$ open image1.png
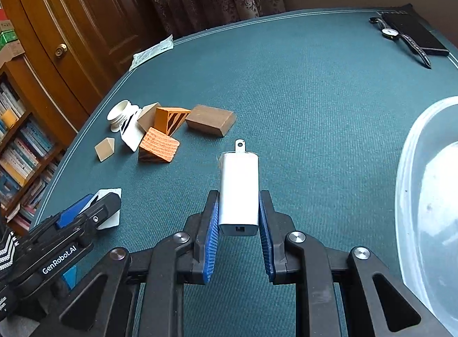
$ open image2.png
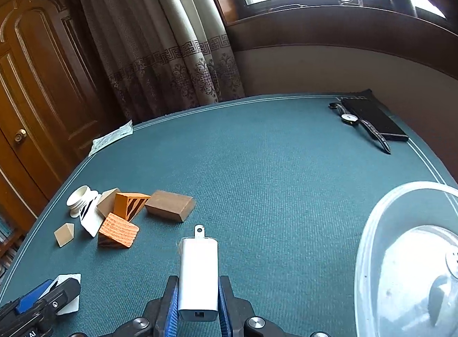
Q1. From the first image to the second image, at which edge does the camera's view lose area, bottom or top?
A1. Bottom.

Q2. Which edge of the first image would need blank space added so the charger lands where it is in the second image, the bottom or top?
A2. Top.

